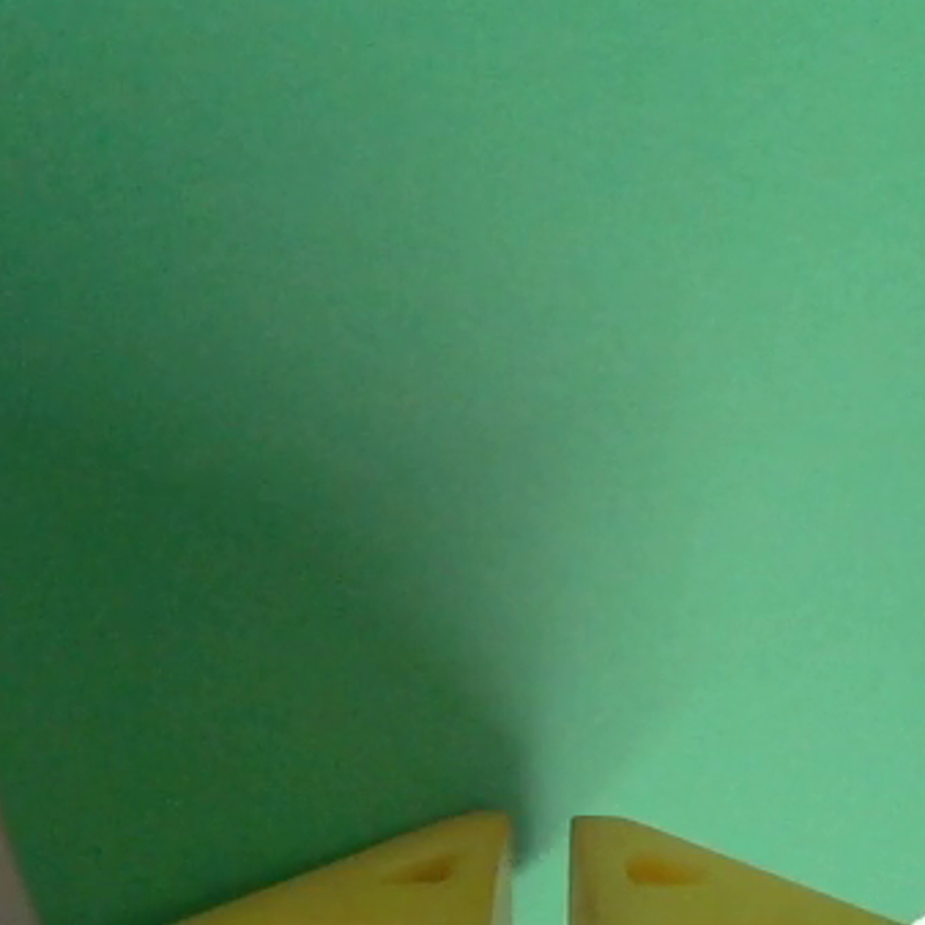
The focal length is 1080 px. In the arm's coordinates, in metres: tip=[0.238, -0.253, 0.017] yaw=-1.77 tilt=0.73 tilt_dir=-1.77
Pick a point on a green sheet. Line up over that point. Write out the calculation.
Green sheet: pixel (545, 316)
Spot straight below the gripper: (514, 844)
Error right in the picture ≈ 0.002 m
Error up in the picture ≈ 0.048 m
Picture right, in the arm's axes = (cos(yaw), sin(yaw)) = (cos(-1.77), sin(-1.77)) = (-0.198, -0.980)
Picture up, in the arm's axes = (-sin(yaw), cos(yaw)) = (0.980, -0.198)
Move = error right * picture right + error up * picture up = 0.002 * (-0.198, -0.980) + 0.048 * (0.980, -0.198) = (0.047, -0.011) m
Target = tip + move = (0.238, -0.253) + (0.047, -0.011) = (0.285, -0.264) m
Length of the move = sqrt(0.047^2 + (-0.011)^2) = 0.048 m
Lined up before moving (within 0.02 m)? 0.048 >= 0.02, so no
